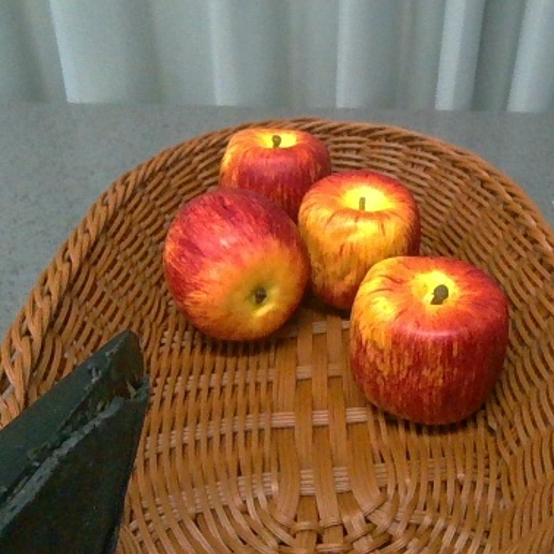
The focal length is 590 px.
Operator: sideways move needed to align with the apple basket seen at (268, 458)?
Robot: 32 millimeters left
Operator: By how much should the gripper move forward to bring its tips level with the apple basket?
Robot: 84 millimeters
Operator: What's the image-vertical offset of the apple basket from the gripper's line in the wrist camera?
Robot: 142 millimeters down
